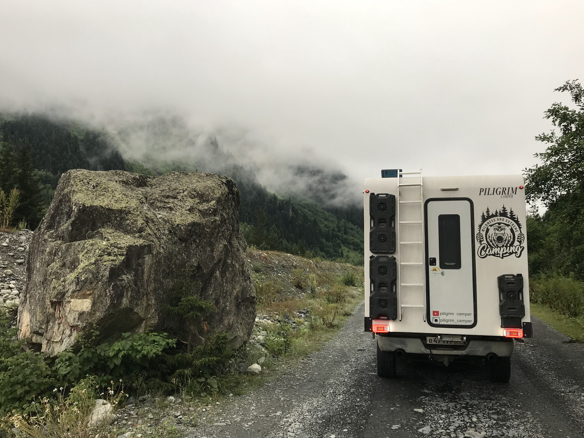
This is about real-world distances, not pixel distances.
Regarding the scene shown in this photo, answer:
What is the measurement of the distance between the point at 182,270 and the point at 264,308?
31.6 feet

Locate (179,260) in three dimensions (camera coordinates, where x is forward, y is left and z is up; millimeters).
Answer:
(7295, 2145, -796)

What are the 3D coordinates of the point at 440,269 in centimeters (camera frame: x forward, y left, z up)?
(651, -254, -86)

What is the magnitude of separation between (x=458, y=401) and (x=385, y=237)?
2.94 meters

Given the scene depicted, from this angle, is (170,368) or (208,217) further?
(208,217)

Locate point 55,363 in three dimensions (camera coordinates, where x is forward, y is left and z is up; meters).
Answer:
(5.61, 3.45, -2.12)

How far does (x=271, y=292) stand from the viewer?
2021cm

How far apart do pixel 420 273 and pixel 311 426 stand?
9.85ft

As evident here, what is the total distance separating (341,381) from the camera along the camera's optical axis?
24.7 ft

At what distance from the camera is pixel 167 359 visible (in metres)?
6.39

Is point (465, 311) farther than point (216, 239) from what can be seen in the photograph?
No

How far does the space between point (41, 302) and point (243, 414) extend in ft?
12.5

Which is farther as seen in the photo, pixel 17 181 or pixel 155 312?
pixel 17 181

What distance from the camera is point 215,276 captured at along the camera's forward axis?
26.5 ft

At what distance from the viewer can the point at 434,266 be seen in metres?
6.54

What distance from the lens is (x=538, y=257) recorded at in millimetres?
28841

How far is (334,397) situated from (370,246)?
2664mm

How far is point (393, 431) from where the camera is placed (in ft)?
16.9

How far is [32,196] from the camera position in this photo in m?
32.4

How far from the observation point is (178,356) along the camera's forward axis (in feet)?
21.2

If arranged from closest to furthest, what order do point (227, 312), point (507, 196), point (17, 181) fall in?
point (507, 196)
point (227, 312)
point (17, 181)

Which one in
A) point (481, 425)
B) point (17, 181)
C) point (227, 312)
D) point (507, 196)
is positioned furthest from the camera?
point (17, 181)

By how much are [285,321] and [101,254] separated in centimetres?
946
